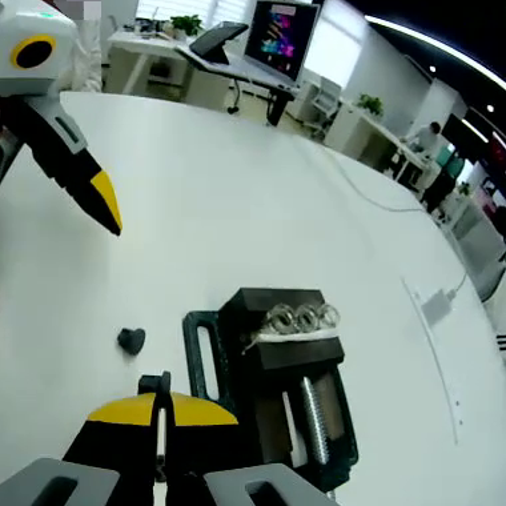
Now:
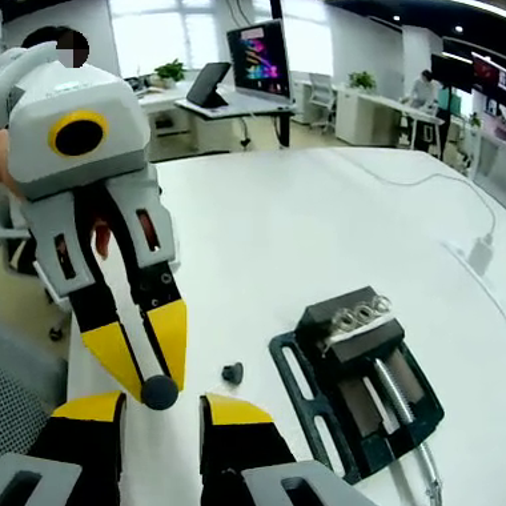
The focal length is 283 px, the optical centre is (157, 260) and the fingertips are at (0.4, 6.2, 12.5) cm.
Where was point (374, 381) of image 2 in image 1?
[294, 401]
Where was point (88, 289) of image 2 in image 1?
out of view
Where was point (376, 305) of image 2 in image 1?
[322, 314]
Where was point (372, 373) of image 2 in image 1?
[294, 391]
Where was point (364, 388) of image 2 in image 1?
[280, 405]
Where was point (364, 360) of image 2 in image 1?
[290, 373]
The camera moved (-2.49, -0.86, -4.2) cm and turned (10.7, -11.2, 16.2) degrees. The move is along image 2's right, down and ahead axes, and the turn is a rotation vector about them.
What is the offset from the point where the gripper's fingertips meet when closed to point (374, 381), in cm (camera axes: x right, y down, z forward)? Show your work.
In image 1: (294, 401)
Lens distortion: too large to triangulate
Estimated depth ≈ 15.5 cm
Right of the camera ≈ 16.8 cm
Down from the camera ≈ 9.3 cm
From the fingertips = (right, down, depth) − fingertips = (16.8, 9.3, 15.5) − (0.4, 6.2, 12.5) = (16.4, 3.1, 3.0) cm
Would the fingertips close on that exact spot? no
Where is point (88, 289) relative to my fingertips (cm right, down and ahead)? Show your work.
In image 1: out of view, so can't triangulate
Estimated depth ≈ 14.0 cm
Right of the camera = (x − centre x) × depth ÷ focal length = (88 − 157) × 14.0 ÷ 283 = -3.4 cm
Down from the camera = (y − centre y) × depth ÷ focal length = (289 − 260) × 14.0 ÷ 283 = 1.4 cm
From the fingertips = (right, down, depth) − fingertips = (-3.4, 1.4, 14.0) − (0.4, 6.2, 12.5) = (-3.8, -4.8, 1.5) cm
Would the fingertips close on that exact spot? no
